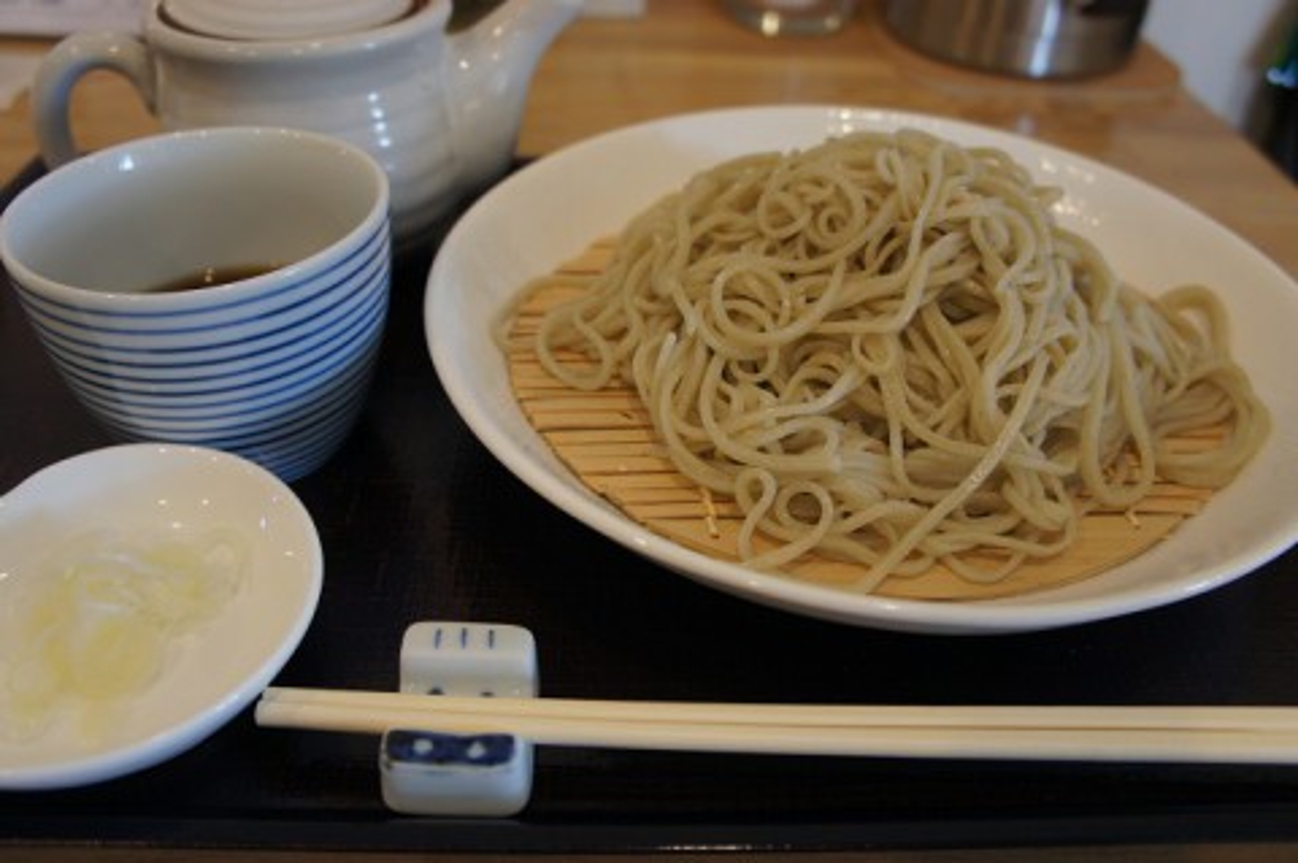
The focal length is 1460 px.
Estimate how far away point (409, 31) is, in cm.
37.8
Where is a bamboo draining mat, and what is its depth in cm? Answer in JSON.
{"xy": [715, 523], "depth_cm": 34.0}
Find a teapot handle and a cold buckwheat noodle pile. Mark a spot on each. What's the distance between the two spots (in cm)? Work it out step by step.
Teapot handle: pixel (71, 71), depth ≈ 38.5 cm
Cold buckwheat noodle pile: pixel (901, 358), depth ≈ 35.8 cm
Offset across the image ≈ 22.7 cm
Depth offset = 38.5 - 35.8 = 2.7 cm
Distance = √(offset across the image² + depth offset²) = √(22.7² + 2.7²) = 22.9 cm
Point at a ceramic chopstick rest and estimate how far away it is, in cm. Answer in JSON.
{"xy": [458, 753], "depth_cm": 27.9}
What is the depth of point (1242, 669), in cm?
31.8
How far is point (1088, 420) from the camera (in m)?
0.357
